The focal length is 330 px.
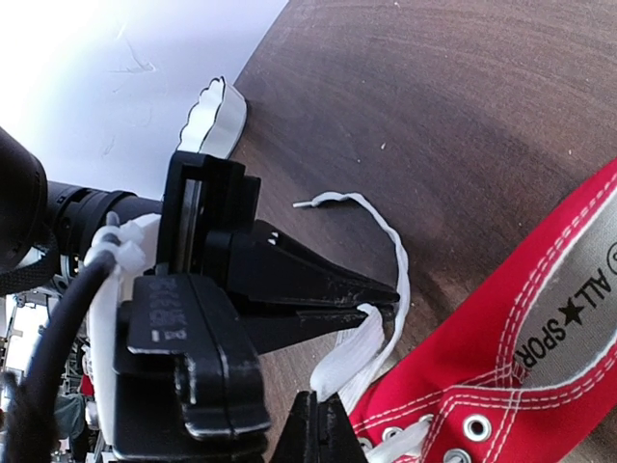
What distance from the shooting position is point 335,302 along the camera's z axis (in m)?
0.13

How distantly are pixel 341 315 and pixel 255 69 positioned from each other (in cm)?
40.9

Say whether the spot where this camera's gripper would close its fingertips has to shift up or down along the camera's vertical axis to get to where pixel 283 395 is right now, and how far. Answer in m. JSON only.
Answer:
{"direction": "down", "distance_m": 0.066}

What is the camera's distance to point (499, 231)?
140 millimetres

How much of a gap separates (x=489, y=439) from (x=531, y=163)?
4.90 inches

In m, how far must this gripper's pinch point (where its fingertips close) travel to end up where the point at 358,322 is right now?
0.05

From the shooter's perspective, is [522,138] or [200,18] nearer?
[522,138]

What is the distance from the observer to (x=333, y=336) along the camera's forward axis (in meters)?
0.20

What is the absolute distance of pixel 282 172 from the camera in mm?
294

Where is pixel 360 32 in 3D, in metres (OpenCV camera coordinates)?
(0.044, -0.185, 0.267)

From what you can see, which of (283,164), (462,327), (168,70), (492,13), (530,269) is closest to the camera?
(530,269)

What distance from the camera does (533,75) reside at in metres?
0.14

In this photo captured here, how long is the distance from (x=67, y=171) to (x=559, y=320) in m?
0.69

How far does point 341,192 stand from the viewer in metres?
0.23

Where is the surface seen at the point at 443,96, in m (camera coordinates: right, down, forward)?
(0.082, -0.083, 0.182)

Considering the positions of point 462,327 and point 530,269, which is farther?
point 462,327

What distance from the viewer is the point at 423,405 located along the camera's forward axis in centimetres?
9.8

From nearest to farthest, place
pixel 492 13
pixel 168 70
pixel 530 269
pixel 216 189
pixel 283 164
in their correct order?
pixel 530 269
pixel 216 189
pixel 492 13
pixel 283 164
pixel 168 70

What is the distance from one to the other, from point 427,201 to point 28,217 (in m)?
0.19

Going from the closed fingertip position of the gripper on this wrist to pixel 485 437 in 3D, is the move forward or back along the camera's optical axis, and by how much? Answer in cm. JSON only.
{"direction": "back", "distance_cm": 1.7}

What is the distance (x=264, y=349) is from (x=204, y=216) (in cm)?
5.6

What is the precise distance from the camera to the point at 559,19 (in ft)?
0.42

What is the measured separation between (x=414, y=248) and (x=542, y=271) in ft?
0.33

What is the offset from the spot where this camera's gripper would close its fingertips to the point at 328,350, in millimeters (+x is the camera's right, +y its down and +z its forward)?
(8, 22, 106)

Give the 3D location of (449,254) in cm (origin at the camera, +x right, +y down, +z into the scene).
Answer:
(7.0, 1.3, 15.7)

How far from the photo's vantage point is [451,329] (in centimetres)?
10.5

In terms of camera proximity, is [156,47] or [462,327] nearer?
[462,327]
